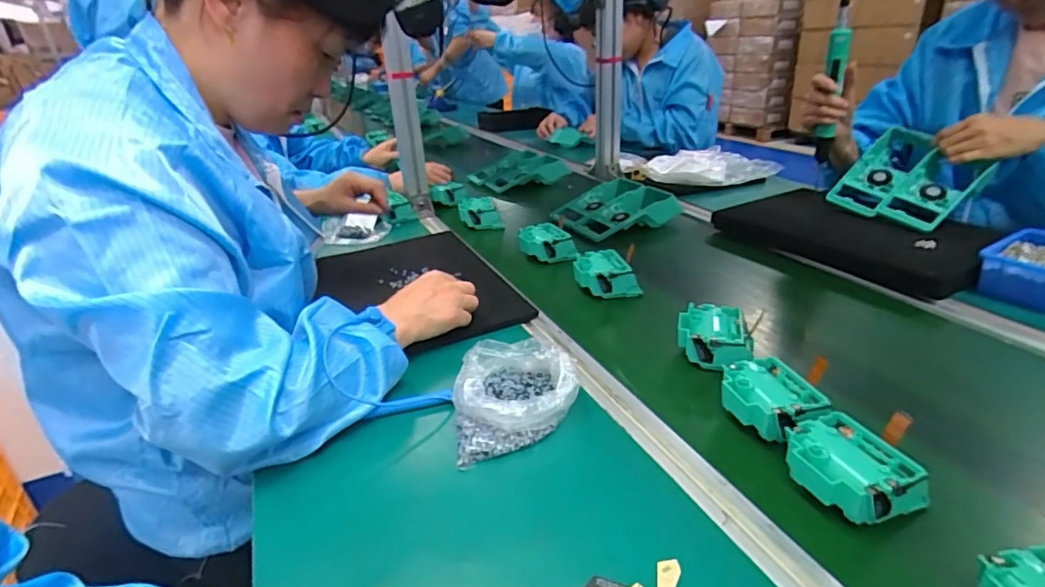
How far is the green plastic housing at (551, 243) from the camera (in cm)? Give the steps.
Opposite edges: (517, 243), (574, 243)
Actual size ≈ 9.0 cm
Apparent size = 574 - 517 = 57 px
Focal length ≈ 540 px
Depth = focal length · actual size / apparent size = 540 · 9.0 / 57 = 85.3 cm
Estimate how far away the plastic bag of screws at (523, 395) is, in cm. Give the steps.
Opposite edges: (487, 338), (487, 459)
Actual size ≈ 11.1 cm
Apparent size = 459 - 338 = 121 px
Depth = focal length · actual size / apparent size = 540 · 11.1 / 121 = 49.5 cm
